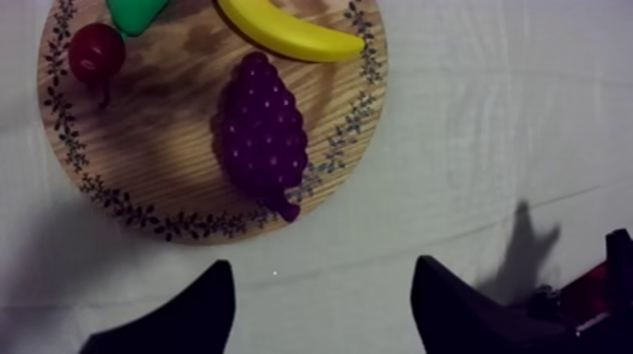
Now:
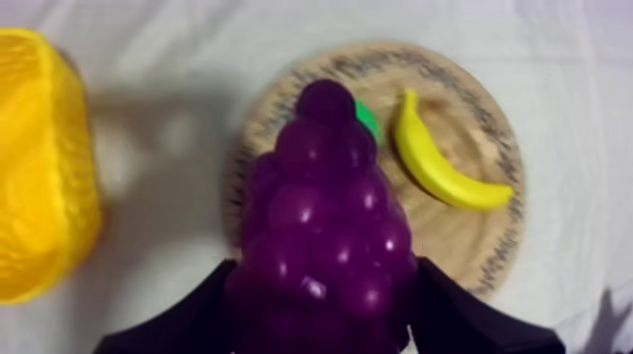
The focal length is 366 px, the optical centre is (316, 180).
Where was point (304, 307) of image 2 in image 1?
moved
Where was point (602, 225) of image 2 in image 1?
[508, 117]
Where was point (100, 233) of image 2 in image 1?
out of view
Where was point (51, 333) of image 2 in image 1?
out of view
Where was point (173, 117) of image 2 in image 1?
out of view
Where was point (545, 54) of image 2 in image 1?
out of view
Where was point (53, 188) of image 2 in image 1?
out of view
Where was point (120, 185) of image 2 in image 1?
out of view
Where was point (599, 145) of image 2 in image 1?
[499, 23]
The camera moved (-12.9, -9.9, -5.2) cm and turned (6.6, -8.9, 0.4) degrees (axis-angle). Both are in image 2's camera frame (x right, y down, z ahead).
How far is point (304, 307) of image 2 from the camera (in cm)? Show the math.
Same point in image 1: it moved, so can't triangulate
Depth ≈ 9.5 cm
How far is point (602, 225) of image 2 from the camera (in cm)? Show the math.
Same point in image 1: (508, 117)
Lens distortion: too large to triangulate
Depth ≈ 40.2 cm
